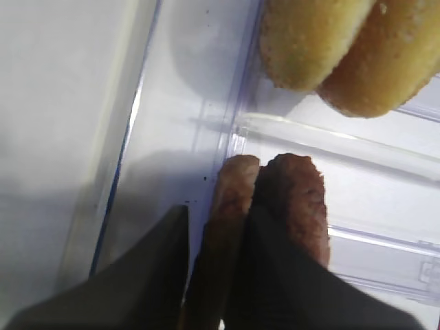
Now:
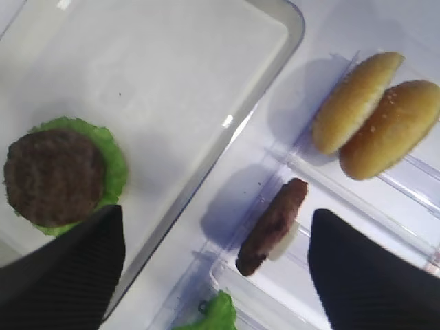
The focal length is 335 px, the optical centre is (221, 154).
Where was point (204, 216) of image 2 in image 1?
hidden
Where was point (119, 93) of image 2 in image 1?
out of view
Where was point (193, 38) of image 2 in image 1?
out of view
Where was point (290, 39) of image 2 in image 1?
out of view
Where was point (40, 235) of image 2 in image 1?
out of view
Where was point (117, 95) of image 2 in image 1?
out of view
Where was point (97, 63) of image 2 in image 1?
out of view
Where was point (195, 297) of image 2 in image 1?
out of view
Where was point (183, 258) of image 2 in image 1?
out of view
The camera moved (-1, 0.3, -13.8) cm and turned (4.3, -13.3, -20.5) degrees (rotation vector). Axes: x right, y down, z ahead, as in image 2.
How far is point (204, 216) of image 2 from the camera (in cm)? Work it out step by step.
Match in image 1: hidden, so can't triangulate
Estimated depth ~ 33.7 cm
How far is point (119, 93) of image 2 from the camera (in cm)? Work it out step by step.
Match in image 1: out of view, so can't triangulate
Estimated depth ~ 34.7 cm
